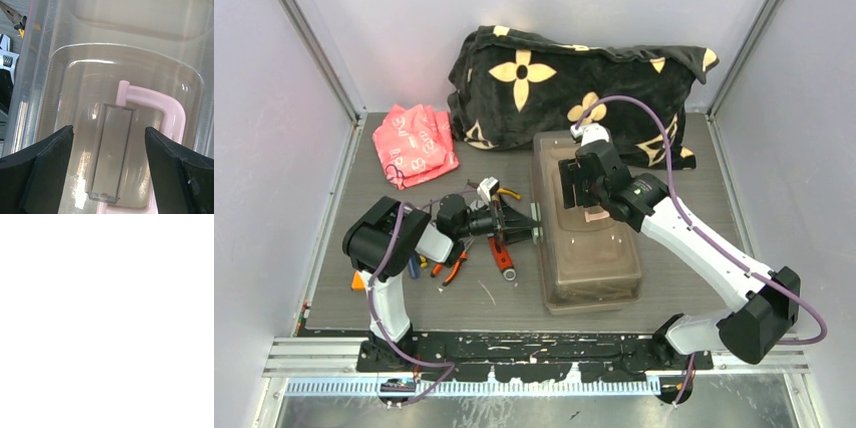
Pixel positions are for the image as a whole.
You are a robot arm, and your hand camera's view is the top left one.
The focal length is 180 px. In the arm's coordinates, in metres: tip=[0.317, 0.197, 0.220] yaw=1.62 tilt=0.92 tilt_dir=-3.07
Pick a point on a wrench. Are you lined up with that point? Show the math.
Wrench: pixel (4, 47)
Where the gripper would land, going straight down: (112, 122)
Error right in the picture ≈ -0.217 m
Error up in the picture ≈ 0.151 m
Picture right, in the arm's axes = (cos(yaw), sin(yaw)) = (cos(1.62), sin(1.62)) = (-0.049, 0.999)
Picture up, in the arm's axes = (-sin(yaw), cos(yaw)) = (-0.999, -0.049)
Move = error right × picture right + error up × picture up = -0.217 × (-0.049, 0.999) + 0.151 × (-0.999, -0.049) = (-0.140, -0.224) m
Target = tip + move = (0.317, 0.197) + (-0.140, -0.224) = (0.177, -0.027) m
Length of the move = √((-0.140)² + (-0.224)²) = 0.264 m
Lined up (within 0.02 m)? 0.264 ≥ 0.02, so no
